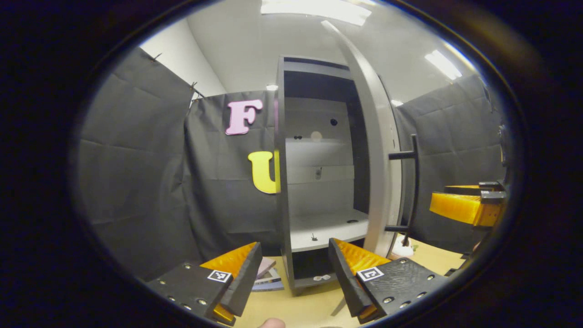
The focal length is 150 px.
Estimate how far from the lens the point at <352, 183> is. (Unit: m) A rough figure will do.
The camera is 0.69 m from the point at <352, 183>.

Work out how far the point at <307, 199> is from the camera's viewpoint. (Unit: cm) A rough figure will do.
Looks like 66 cm.

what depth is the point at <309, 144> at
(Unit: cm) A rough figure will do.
Approximately 65 cm.

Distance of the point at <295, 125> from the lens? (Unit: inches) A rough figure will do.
Its depth is about 25 in.

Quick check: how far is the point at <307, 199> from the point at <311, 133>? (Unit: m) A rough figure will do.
That's roughly 0.35 m.

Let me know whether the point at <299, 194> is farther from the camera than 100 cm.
no

